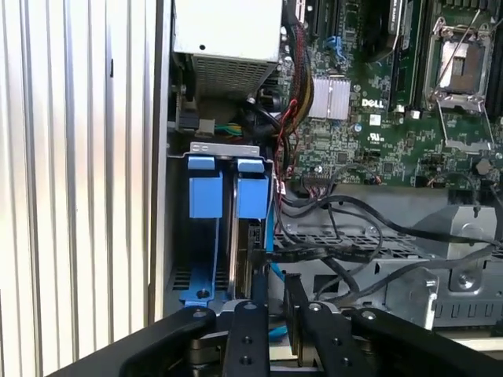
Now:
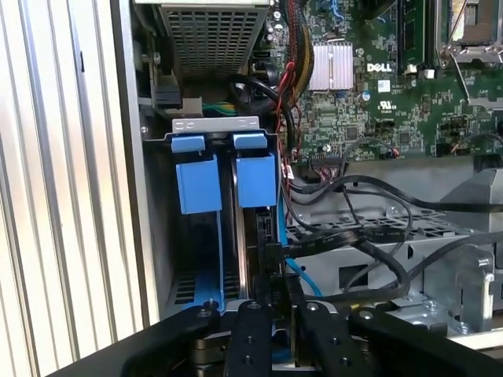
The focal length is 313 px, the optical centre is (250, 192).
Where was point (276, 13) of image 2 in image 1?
[287, 47]
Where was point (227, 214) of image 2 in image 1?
[225, 221]
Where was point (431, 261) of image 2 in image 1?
[393, 278]
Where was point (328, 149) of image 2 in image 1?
[319, 170]
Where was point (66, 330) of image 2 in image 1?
[69, 303]
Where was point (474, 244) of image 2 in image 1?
[426, 268]
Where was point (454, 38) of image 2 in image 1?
[441, 85]
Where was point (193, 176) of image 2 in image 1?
[202, 188]
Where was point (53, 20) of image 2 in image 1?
[92, 31]
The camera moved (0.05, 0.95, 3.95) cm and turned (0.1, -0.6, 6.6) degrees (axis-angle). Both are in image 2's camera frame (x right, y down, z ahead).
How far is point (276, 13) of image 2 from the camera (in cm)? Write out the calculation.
Match in image 1: (287, 47)
Lens distortion: small
Corrected for the turn = (287, 47) rotated by (-0.1, 0.6, -6.6) degrees = (273, 44)
Disparity in y = 44 - 13 = 31 px
Pixels from centre = 44 - 192 = -148 px
Depth = (focal length · move down - pixels from centre · move ahead) / disparity = (313 · 0.95 - (-148) · 3.95) / 31 = (297.35 - (-584.6)) / 31 = 881.95 / 31 = 28.5 cm
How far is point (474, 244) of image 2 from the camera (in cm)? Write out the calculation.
Match in image 1: (426, 268)
Lens distortion: small
Corrected for the turn = (426, 268) rotated by (-0.1, 0.6, -6.6) degrees = (438, 248)
Disparity in x = 438 - 474 = -36 px
Pixels from centre = 438 - 250 = 188 px
Depth = (focal length · move right - pixels from centre · move ahead) / disparity = (313 · 0.05 - 188 · 3.95) / (-36) = (15.65 - 742.6) / (-36) = -726.95 / (-36) = 20.2 cm
